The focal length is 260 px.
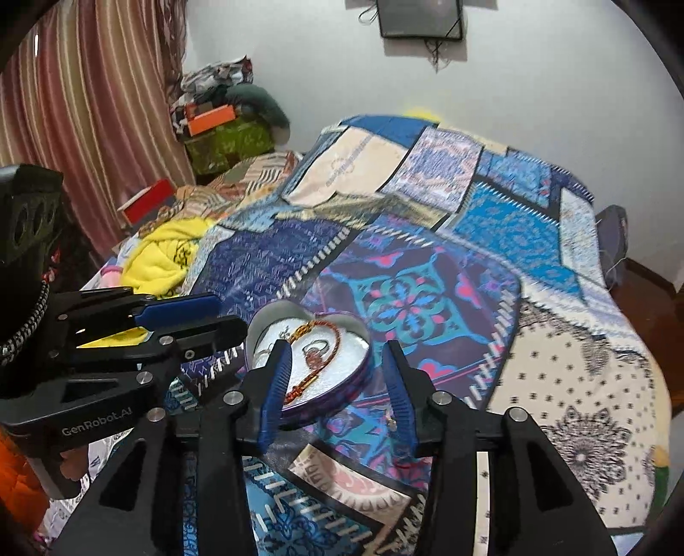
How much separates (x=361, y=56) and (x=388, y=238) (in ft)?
4.432

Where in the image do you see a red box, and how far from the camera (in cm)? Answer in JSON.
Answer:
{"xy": [148, 204], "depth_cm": 95.8}

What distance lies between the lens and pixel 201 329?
0.120 meters

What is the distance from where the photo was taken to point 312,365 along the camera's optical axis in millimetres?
185

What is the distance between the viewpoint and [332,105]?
1.307 meters

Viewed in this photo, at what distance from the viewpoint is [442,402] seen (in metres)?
0.072

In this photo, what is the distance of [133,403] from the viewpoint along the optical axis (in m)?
0.063

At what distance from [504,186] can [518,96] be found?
2.870ft

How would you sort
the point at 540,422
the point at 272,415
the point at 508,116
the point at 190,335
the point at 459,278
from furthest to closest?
the point at 508,116 > the point at 459,278 > the point at 540,422 > the point at 190,335 > the point at 272,415

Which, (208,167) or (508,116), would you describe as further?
(208,167)

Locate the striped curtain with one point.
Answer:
(86,107)

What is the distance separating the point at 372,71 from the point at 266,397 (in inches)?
60.14

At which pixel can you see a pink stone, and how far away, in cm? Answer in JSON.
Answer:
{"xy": [315, 353], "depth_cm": 19.4}

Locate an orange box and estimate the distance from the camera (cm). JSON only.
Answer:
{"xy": [212, 119], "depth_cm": 119.0}

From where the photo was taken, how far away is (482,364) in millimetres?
191

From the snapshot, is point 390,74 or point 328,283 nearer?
point 328,283

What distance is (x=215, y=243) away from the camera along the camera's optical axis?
39.9 centimetres

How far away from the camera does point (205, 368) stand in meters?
0.217

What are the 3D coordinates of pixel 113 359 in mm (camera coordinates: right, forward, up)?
(-89, 76, -31)

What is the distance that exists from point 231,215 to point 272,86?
1.476m

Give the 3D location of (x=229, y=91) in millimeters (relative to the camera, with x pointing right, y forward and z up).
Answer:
(-618, 1176, 1143)
